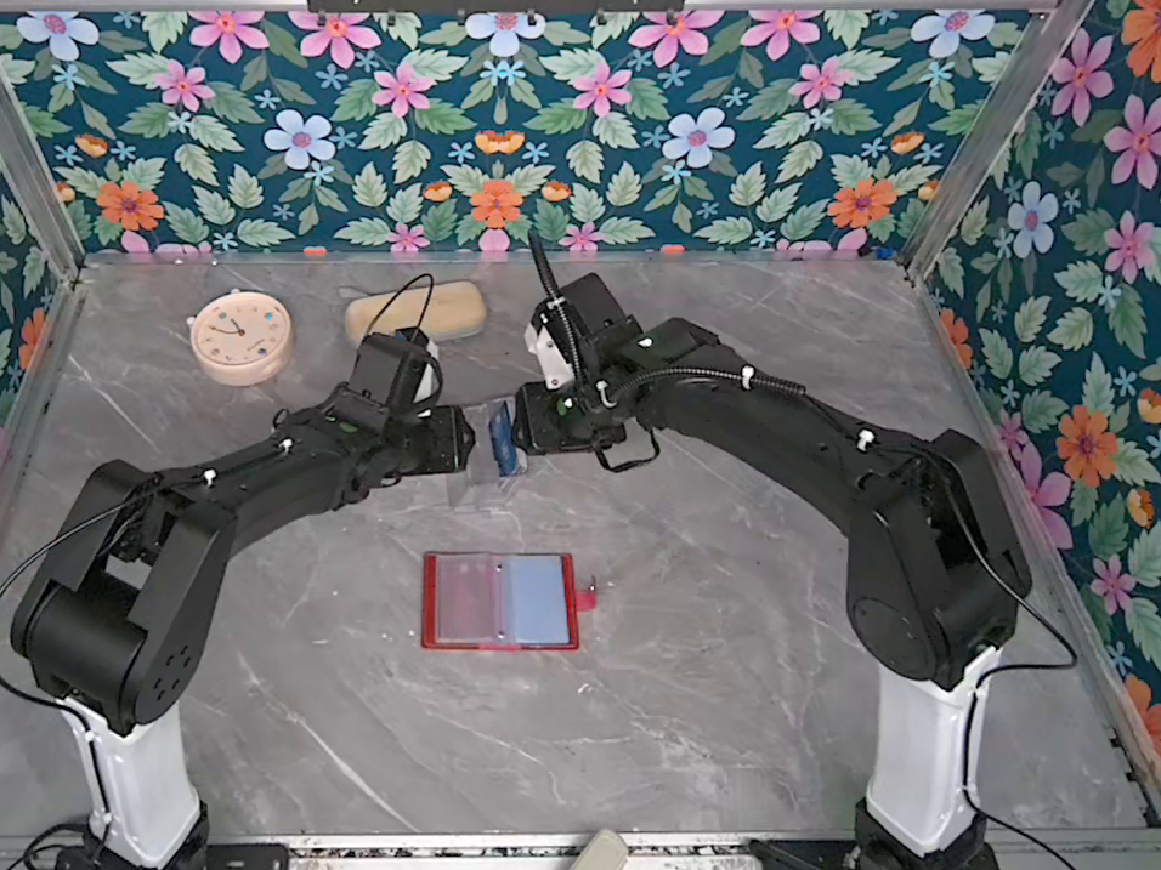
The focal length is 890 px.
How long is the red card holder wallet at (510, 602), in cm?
18.4
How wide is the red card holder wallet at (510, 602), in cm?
10.1
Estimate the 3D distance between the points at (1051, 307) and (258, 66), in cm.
95.4
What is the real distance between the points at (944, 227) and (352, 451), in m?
0.930
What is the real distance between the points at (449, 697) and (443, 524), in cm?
18.4
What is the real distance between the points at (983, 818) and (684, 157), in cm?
77.3
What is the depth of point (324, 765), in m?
0.831
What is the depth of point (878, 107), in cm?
108.4
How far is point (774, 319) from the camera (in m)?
1.165
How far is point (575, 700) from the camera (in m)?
0.867
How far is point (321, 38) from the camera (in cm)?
101.0
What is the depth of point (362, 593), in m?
0.933
